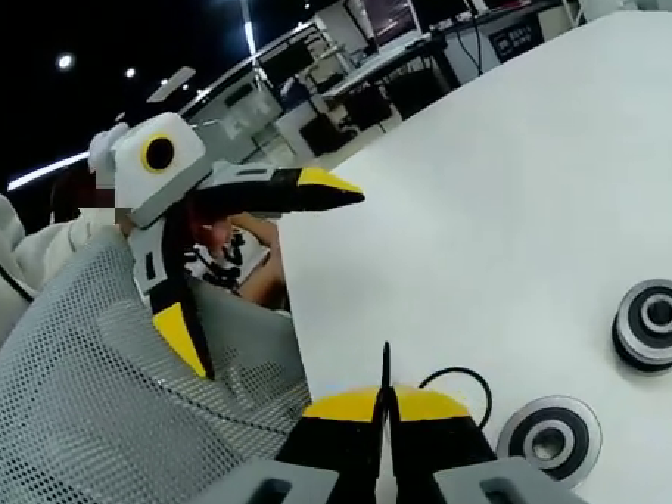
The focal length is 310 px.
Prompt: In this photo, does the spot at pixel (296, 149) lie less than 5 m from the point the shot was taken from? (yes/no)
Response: Yes

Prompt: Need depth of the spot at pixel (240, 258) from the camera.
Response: 0.721 m

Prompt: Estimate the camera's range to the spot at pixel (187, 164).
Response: 0.205 m

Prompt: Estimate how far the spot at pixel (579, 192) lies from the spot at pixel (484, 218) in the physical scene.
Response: 0.078 m

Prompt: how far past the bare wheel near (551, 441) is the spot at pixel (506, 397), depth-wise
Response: 0.041 m

